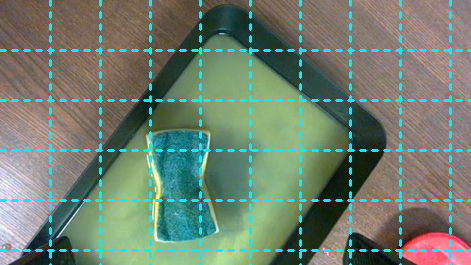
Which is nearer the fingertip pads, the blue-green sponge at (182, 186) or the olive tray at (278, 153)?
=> The blue-green sponge is the closer one.
